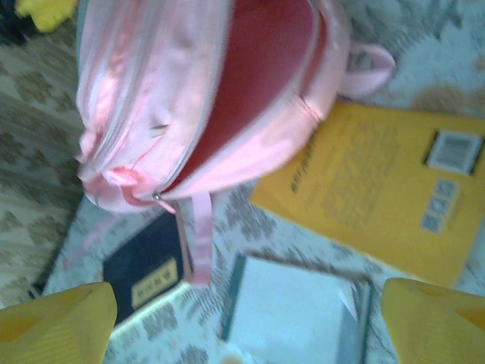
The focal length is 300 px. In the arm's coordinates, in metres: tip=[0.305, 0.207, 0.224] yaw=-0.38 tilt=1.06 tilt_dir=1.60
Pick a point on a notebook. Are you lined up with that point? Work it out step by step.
Notebook: pixel (295, 311)
Going straight down, the gripper lands at: (389, 317)
Gap right in the image ≈ -0.082 m
Gap up in the image ≈ 0.009 m
Image right, in the arm's axes = (cos(yaw), sin(yaw)) = (cos(-0.38), sin(-0.38)) = (0.929, -0.371)
Image up, in the arm's axes = (-sin(yaw), cos(yaw)) = (0.371, 0.929)
Move = gap right × image right + gap up × image up = -0.082 × (0.929, -0.371) + 0.009 × (0.371, 0.929) = (-0.073, 0.039) m
New position = tip + move = (0.305, 0.207) + (-0.073, 0.039) = (0.232, 0.246) m
Length of the move = √((-0.073)² + 0.039²) = 0.083 m
Lined up (within 0.02 m)? 0.083 ≥ 0.02, so no
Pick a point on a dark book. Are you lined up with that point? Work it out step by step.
Dark book: pixel (144, 273)
Going straight down, the gripper lands at: (389, 317)
Gap right in the image ≈ -0.317 m
Gap up in the image ≈ 0.073 m
Image right, in the arm's axes = (cos(yaw), sin(yaw)) = (cos(-0.38), sin(-0.38)) = (0.929, -0.371)
Image up, in the arm's axes = (-sin(yaw), cos(yaw)) = (0.371, 0.929)
Move = gap right × image right + gap up × image up = -0.317 × (0.929, -0.371) + 0.073 × (0.371, 0.929) = (-0.267, 0.185) m
New position = tip + move = (0.305, 0.207) + (-0.267, 0.185) = (0.038, 0.392) m
Length of the move = √((-0.267)² + 0.185²) = 0.325 m
Lined up (within 0.02 m)? 0.325 ≥ 0.02, so no
